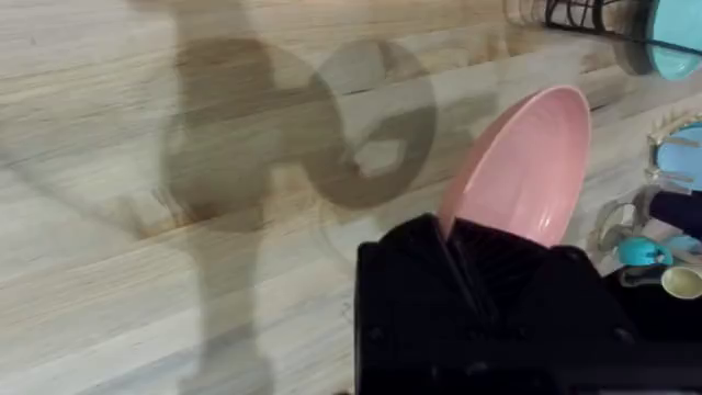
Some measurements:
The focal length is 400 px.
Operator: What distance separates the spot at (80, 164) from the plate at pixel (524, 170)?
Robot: 13.7 inches
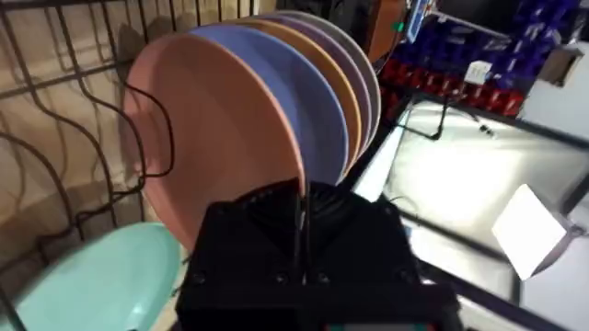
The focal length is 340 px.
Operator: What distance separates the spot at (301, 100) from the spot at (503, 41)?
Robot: 154.0 inches
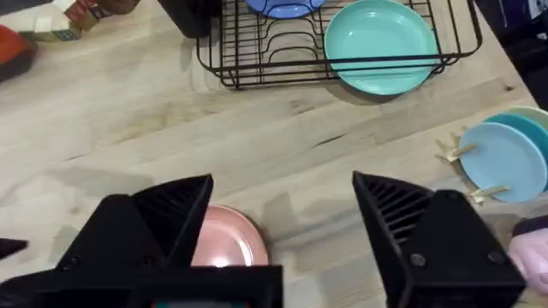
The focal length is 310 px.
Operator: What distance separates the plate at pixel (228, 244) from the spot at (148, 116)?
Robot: 9.7 inches
